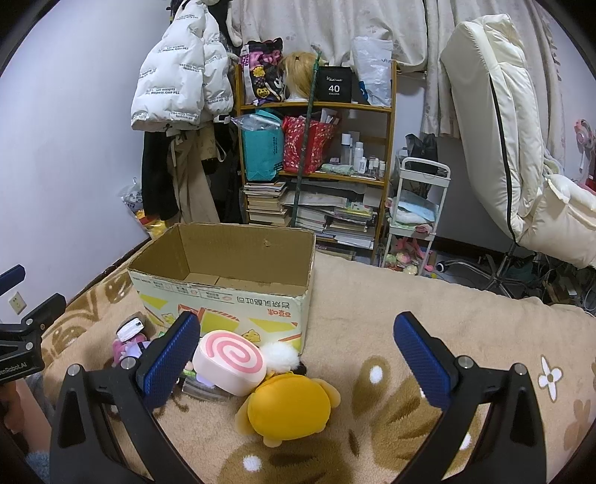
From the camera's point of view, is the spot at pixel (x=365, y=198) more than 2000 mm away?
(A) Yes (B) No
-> B
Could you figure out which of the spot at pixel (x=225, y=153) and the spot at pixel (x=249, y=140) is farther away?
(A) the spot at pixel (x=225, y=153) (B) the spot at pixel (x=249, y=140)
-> A
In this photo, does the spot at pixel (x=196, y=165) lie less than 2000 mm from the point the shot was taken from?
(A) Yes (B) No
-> A
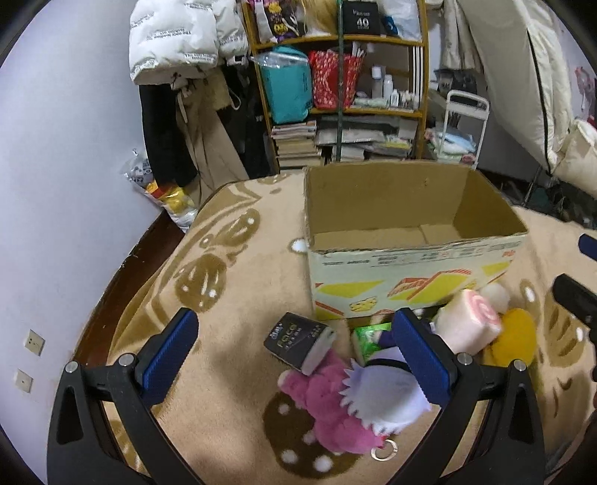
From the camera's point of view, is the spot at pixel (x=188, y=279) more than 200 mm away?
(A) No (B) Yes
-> B
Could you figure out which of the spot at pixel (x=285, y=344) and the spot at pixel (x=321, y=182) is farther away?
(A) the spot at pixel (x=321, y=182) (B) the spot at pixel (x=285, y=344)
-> A
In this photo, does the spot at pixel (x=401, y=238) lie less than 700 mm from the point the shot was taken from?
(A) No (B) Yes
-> B
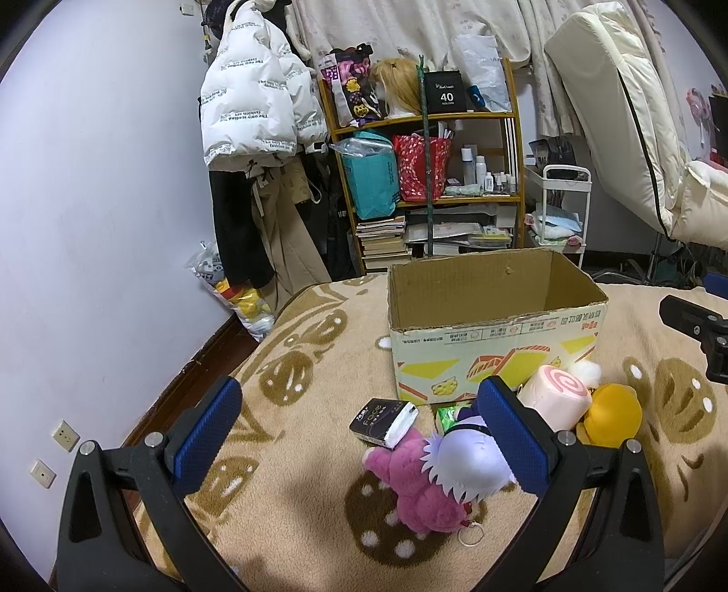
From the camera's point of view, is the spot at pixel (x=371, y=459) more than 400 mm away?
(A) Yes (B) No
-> B
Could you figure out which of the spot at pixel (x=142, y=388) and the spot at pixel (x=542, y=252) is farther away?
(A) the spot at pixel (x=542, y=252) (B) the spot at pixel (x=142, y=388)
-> B
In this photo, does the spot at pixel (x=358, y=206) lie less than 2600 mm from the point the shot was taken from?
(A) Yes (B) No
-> A
